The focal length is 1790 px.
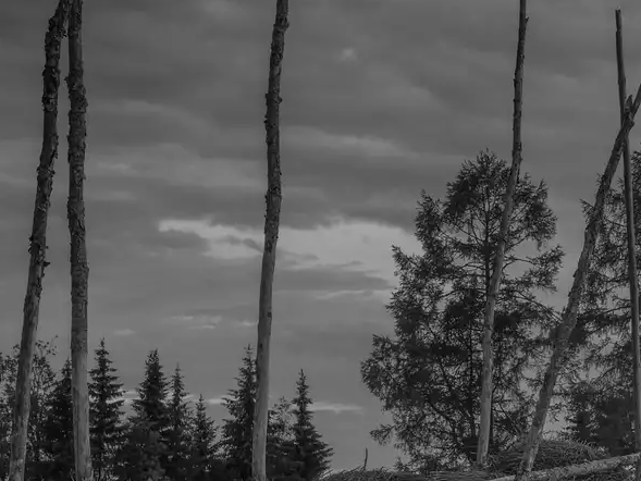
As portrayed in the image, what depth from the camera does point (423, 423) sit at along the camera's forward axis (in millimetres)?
38210

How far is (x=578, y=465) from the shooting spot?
1478cm

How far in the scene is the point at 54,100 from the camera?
1058 centimetres

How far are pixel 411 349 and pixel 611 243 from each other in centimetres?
484

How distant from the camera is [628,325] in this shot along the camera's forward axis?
1547 inches

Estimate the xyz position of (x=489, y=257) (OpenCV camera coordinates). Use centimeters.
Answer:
(361, 36, 3830)

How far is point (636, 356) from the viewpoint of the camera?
54.7 ft

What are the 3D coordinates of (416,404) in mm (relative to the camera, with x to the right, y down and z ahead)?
(2048, 3516, 38379)

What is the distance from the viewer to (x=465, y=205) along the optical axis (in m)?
38.6

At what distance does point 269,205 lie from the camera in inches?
583

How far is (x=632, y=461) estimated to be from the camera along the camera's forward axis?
16.2 metres

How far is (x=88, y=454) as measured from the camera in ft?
34.9

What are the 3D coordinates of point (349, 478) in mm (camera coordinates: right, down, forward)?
(187, 1526, 11484)
